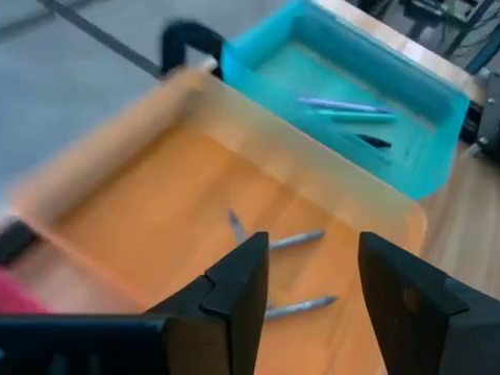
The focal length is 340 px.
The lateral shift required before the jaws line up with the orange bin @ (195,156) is 10 centimeters to the left.
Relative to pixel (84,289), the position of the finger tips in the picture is higher.
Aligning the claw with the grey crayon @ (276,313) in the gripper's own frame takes 2 centimeters to the left and 13 centimeters down.
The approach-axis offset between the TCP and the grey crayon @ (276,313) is 12 centimeters.
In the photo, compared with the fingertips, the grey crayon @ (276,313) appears lower.
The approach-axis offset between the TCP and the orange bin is 22 centimeters.
